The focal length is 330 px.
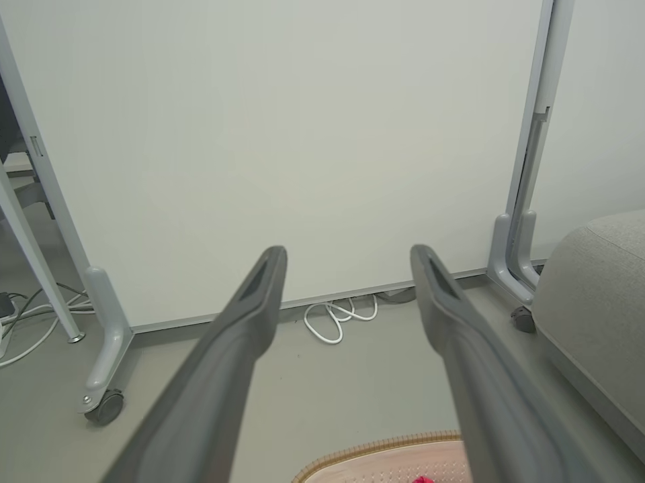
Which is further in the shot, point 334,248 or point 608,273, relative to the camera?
point 334,248

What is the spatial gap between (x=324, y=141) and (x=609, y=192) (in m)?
0.818

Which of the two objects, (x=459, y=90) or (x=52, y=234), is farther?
(x=52, y=234)

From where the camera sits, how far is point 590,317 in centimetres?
48.4

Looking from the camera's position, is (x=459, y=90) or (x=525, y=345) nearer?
(x=459, y=90)

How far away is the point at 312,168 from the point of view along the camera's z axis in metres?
0.682

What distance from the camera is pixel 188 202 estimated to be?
26.79 inches

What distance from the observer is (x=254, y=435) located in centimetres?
61.4

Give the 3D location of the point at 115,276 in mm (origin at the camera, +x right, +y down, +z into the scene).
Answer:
(-432, 73, 732)

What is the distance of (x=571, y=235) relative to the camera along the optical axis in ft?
1.814

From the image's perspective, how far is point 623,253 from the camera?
0.444m

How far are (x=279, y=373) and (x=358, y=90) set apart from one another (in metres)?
0.613

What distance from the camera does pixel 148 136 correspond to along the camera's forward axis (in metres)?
0.616

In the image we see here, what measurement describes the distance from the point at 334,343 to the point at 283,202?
0.356m

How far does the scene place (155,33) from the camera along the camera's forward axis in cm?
54.6

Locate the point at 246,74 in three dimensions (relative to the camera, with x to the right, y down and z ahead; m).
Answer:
(-0.135, -0.299, 0.590)

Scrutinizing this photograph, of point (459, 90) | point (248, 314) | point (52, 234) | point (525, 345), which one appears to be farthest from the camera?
point (52, 234)

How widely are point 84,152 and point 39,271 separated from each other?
0.379 meters

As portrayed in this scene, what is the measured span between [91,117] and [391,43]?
1.810 ft

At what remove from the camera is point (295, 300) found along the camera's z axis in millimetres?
823

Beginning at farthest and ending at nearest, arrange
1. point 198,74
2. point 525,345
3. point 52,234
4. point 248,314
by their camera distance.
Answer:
point 52,234 → point 525,345 → point 198,74 → point 248,314

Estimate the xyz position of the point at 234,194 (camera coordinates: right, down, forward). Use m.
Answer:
(-0.175, -0.096, 0.686)

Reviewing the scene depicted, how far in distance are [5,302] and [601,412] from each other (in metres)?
1.428
